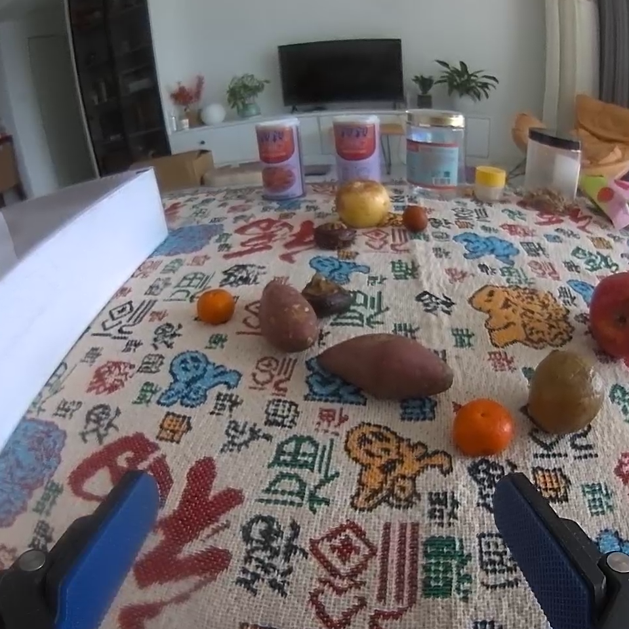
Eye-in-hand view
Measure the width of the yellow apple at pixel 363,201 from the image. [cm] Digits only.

6

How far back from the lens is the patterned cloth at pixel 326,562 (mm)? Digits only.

174

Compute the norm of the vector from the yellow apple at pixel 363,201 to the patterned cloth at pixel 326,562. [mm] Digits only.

379

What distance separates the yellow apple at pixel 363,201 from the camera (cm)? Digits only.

43

